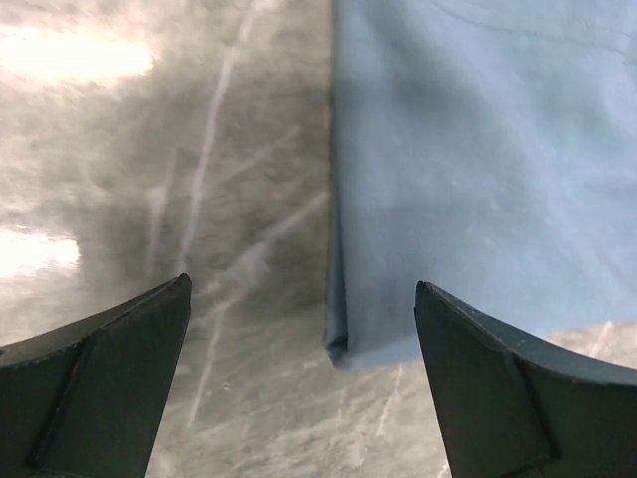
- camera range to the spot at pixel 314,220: 163 mm
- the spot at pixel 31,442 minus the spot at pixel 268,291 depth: -97 mm
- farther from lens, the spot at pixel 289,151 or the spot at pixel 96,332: The spot at pixel 289,151
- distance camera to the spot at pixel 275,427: 192 mm
